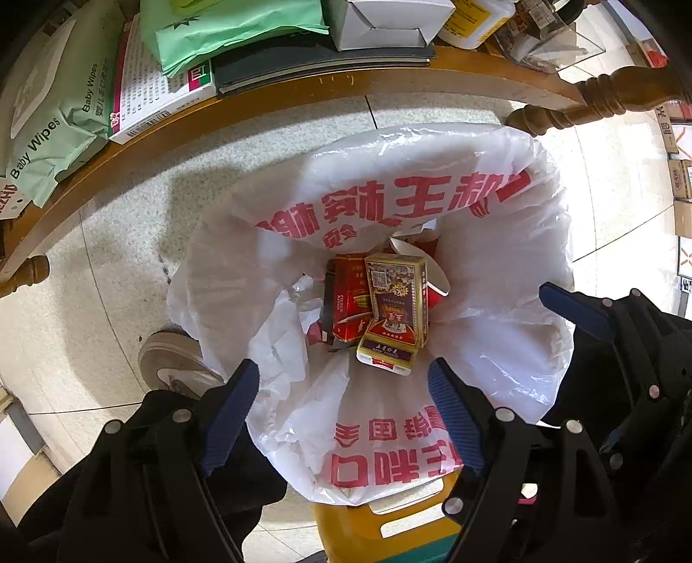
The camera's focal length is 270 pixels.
> How far is the spot at pixel (194, 251) from me, looking through this camera?
approximately 101 mm
> Could you check if the spot at pixel (324, 202) is closer to the camera than 200 mm?
yes
> Where in the image do you see any bag, and how far from the camera (in mm)? Don't guess: give "n/a" if it isn't shown.
(498, 338), 200 mm
> Is there a card box in view?
yes
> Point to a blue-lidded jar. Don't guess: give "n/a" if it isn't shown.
n/a
